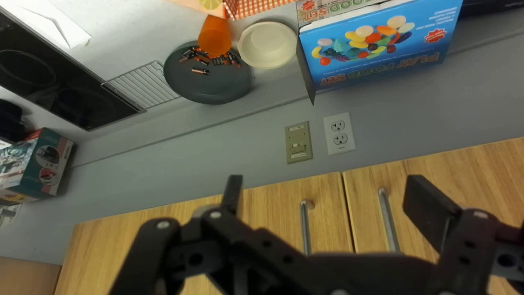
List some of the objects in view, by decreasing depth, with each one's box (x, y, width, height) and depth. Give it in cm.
blue play food box: [0, 128, 74, 75], 107.6 cm
dark gray plate: [164, 41, 88, 63], 92.5 cm
black electric cooktop: [0, 10, 141, 121], 87.4 cm
beige light switch: [285, 121, 28, 43], 81.0 cm
white electrical outlet: [323, 113, 33, 42], 76.5 cm
orange plastic cup: [198, 15, 34, 41], 70.3 cm
blue play food box: [299, 0, 163, 91], 57.8 cm
wooden cabinet: [55, 172, 298, 123], 45.4 cm
wooden cabinet: [343, 138, 181, 157], 27.7 cm

